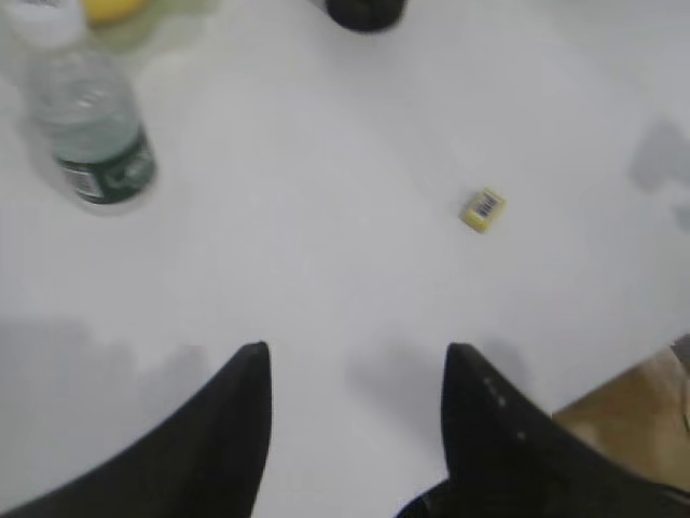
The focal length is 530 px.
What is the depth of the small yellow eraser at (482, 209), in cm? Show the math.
Real span ~ 2.2 cm
Edges: (471, 201), (494, 218)
Span in pixels = sqrt((494 - 471)**2 + (218 - 201)**2) = 29 px
Distance from the camera = focal length * real span / span in pixels = 530 * 2.2 / 29 = 40.2 cm
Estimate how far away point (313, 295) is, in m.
0.380
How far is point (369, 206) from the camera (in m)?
0.417
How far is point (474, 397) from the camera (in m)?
0.095
